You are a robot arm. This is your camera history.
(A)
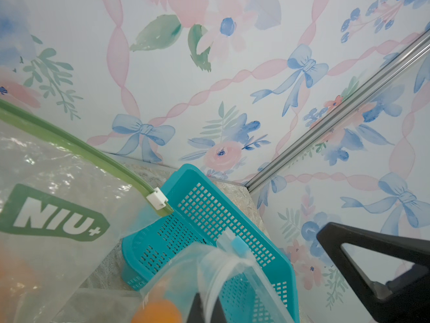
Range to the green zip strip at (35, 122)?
Roughly 11.9 centimeters.
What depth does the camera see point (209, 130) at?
Roughly 57.6 centimeters.
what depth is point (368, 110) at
Roughly 67.3 centimeters.
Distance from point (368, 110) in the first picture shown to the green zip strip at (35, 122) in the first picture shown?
Roughly 79.2 centimeters.
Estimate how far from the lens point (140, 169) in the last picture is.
Roughly 51.4 centimeters.
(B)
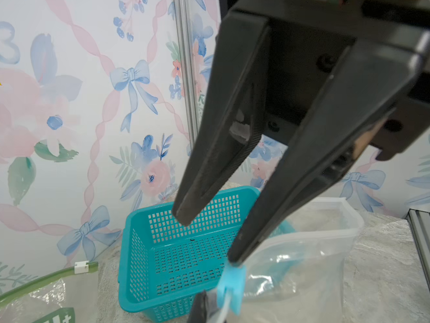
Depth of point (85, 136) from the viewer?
Roughly 52.3 centimeters.
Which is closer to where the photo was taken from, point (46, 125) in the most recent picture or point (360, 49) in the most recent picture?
Point (360, 49) in the most recent picture.
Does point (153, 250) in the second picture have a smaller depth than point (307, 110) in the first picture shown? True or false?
True.
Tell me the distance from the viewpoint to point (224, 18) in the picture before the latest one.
Roughly 39.4 centimeters.
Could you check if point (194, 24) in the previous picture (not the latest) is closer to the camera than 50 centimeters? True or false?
True.
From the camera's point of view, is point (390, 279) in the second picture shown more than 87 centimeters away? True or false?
False.
